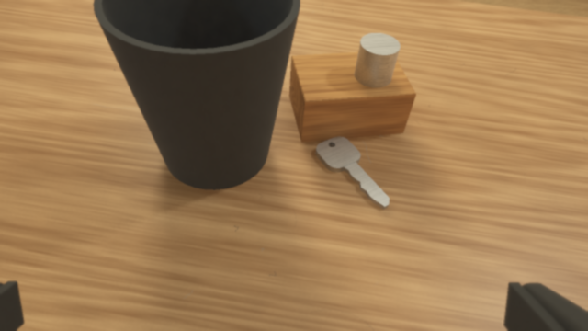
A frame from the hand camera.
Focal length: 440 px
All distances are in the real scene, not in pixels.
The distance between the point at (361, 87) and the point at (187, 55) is 4.5 inches.
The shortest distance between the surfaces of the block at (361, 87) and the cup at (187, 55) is 0.6 inches.
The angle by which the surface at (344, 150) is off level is 0°.
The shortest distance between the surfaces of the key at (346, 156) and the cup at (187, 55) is 1.0 inches.
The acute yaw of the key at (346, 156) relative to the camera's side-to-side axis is 58°.
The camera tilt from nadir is 42°.
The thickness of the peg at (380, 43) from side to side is 0.8 inches.
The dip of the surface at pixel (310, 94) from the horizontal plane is 0°.
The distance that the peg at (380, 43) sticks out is 0.8 inches.
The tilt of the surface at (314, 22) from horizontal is 0°.
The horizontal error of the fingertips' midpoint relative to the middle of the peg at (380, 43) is 6.5 inches.
